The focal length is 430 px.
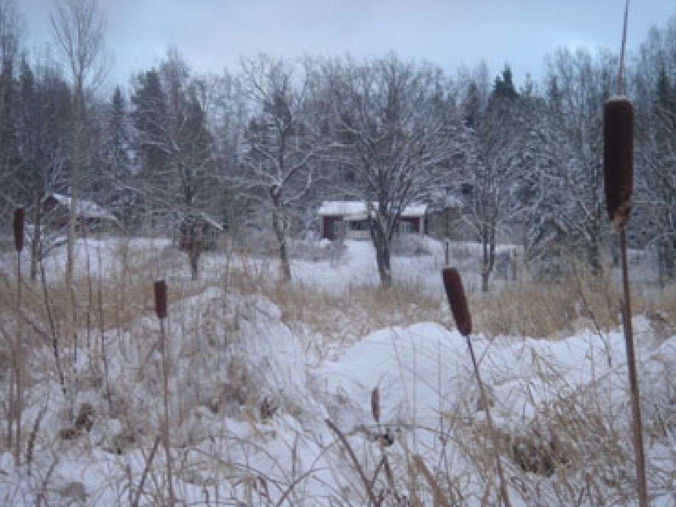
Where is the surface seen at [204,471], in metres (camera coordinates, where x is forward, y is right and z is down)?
(1.61, -0.50, 0.81)

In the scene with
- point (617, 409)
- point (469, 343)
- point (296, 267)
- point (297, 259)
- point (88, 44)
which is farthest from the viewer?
point (297, 259)

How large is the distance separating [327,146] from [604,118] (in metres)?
19.3

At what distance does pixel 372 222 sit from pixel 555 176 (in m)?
8.10

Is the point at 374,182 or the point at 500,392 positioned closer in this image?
the point at 500,392

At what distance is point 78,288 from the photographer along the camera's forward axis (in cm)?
329

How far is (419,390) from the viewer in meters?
2.47

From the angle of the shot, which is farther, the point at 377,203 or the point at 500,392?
the point at 377,203

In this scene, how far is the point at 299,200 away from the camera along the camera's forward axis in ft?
70.5

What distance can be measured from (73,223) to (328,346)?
2.30 m

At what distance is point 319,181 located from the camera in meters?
21.1

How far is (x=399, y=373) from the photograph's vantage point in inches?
103

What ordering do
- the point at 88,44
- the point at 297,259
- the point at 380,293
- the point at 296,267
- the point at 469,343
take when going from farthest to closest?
the point at 297,259
the point at 88,44
the point at 380,293
the point at 296,267
the point at 469,343

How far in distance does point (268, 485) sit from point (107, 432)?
0.76 metres

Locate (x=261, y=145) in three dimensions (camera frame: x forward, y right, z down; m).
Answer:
(20.22, -3.55, -5.03)

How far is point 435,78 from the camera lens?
1978 cm

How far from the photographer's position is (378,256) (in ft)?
60.2

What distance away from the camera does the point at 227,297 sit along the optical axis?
2858mm

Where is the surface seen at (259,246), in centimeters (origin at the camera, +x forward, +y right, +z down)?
(401, -72, -7)

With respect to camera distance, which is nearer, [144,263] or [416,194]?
[144,263]

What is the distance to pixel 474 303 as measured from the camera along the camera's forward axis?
677cm

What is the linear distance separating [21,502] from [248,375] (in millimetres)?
1223

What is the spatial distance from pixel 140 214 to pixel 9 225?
17.3 feet
